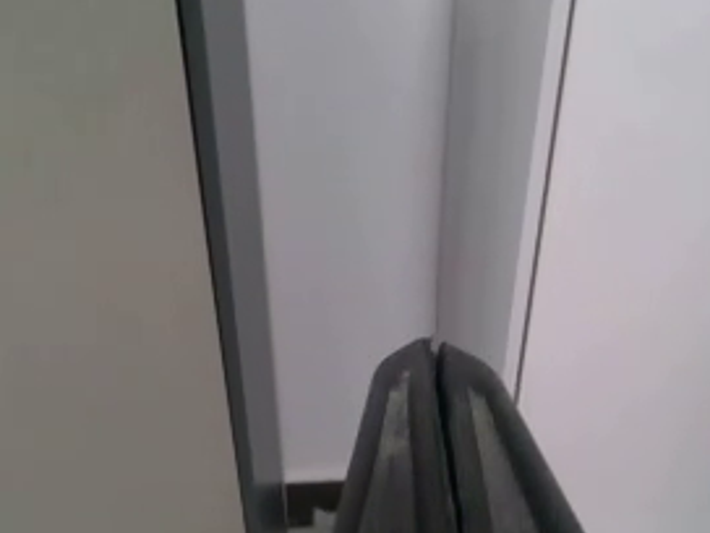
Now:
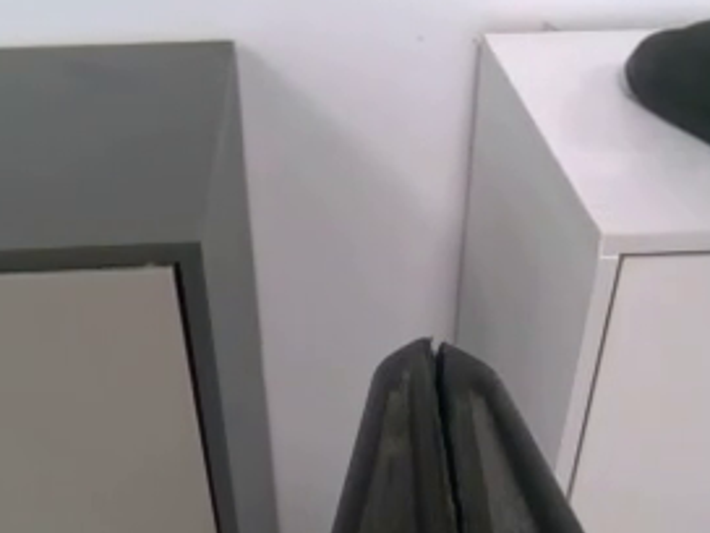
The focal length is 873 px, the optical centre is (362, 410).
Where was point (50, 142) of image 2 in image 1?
out of view
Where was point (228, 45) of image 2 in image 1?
out of view
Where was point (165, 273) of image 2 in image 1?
out of view
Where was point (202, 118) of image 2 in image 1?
out of view
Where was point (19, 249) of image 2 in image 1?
out of view
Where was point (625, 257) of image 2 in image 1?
out of view
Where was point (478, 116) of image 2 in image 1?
out of view
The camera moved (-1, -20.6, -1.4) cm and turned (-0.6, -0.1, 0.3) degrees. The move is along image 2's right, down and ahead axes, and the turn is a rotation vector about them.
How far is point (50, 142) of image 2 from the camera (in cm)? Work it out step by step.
In image 1: out of view, so can't triangulate
Estimated depth ≈ 43.4 cm
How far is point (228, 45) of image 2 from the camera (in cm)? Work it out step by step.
In image 1: out of view, so can't triangulate
Estimated depth ≈ 55.5 cm
